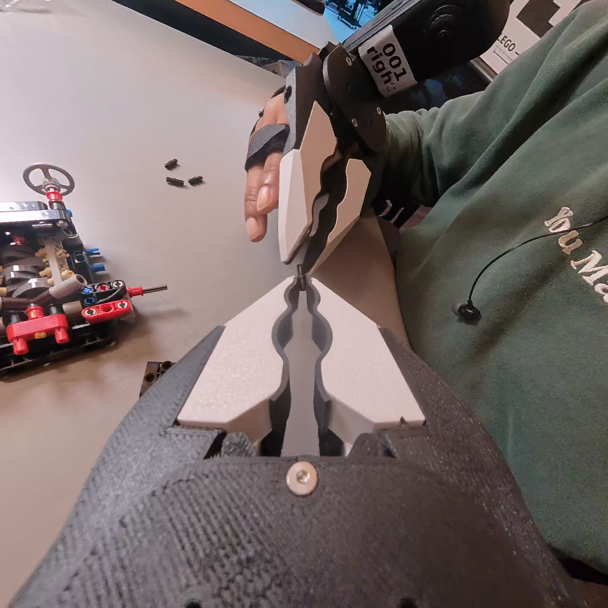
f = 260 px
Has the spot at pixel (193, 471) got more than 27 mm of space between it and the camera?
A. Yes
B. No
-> A. Yes
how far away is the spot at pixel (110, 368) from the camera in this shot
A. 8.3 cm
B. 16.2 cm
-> B. 16.2 cm
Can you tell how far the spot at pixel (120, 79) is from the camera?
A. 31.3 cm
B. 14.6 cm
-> A. 31.3 cm
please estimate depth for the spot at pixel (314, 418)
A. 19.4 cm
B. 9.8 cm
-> A. 19.4 cm
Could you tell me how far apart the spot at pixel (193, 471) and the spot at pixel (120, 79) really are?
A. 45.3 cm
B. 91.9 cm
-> A. 45.3 cm
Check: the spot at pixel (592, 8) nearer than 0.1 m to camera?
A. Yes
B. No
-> B. No
